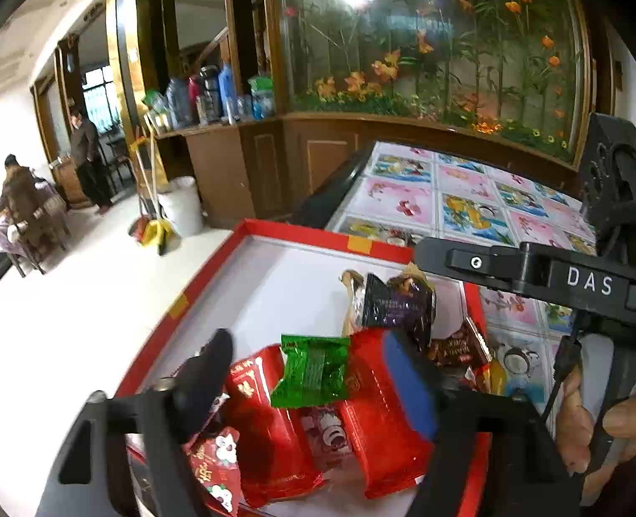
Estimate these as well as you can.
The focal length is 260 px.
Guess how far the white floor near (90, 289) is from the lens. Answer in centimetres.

It's about 128.3 centimetres away.

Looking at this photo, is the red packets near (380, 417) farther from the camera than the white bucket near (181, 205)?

No

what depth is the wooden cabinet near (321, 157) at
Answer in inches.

Around 53.1 inches.

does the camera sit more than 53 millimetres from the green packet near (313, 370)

Yes

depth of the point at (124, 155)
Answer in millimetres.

Approximately 2704 millimetres.

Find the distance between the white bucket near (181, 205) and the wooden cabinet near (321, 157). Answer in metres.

About 0.963 metres, straight-line.

